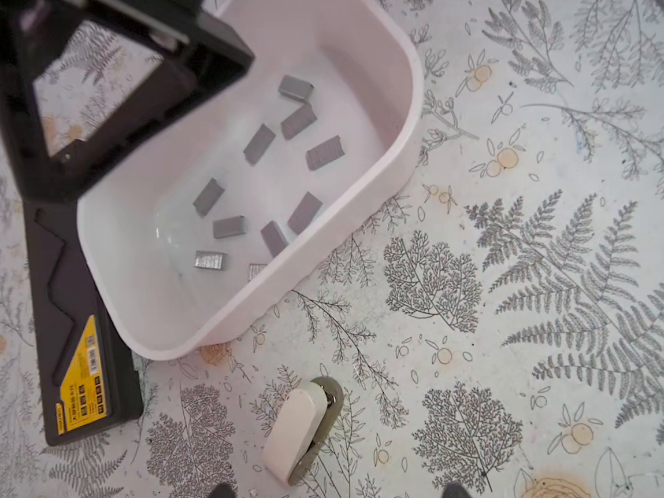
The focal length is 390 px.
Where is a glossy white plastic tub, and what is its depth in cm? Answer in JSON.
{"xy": [316, 34], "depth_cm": 28.4}
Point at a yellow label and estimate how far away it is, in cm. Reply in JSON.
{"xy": [81, 405], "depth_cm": 31.9}
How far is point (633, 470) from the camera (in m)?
0.20
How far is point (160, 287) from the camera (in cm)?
30.5
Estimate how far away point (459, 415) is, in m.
0.24
